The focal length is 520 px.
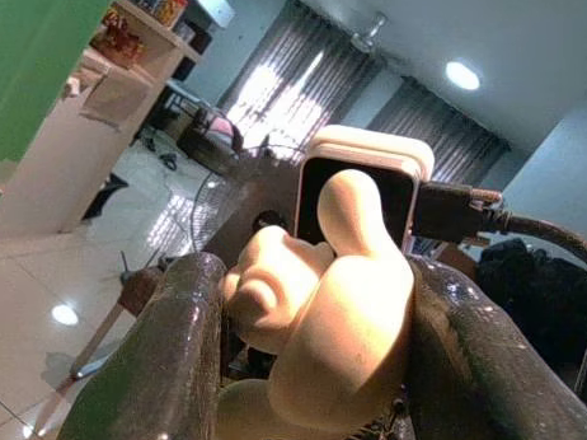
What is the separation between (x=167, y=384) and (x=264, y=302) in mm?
32

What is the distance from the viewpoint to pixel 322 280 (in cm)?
8.9

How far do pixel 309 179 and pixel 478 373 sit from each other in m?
0.112

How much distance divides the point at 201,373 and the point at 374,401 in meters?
0.030

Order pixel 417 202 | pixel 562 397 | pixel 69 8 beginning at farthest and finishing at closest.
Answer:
pixel 69 8 > pixel 417 202 > pixel 562 397

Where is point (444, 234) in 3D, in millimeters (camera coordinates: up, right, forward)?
(-5, 49, 173)

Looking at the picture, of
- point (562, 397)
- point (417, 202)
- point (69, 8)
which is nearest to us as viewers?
point (562, 397)

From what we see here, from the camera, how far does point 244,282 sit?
0.094 m

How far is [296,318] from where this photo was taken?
3.56 inches

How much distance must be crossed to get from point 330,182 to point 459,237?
9.0cm

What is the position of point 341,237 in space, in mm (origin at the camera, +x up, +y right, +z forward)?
(-3, 8, 91)

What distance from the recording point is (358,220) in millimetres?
91

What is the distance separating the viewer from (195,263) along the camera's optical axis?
8.8cm

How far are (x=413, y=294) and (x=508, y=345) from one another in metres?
0.021

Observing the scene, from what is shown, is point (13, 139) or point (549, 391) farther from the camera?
point (13, 139)

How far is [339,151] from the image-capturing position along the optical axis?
0.172 metres

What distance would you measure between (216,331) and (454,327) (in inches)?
1.38

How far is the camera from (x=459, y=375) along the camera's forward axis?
6.8 centimetres

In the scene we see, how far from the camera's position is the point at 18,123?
1.750ft

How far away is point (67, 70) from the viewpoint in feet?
1.809

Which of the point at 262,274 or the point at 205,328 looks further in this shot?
the point at 262,274

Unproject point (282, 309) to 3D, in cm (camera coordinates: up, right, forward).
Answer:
(-1.6, -0.2, 9.1)

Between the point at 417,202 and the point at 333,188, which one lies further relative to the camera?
the point at 417,202
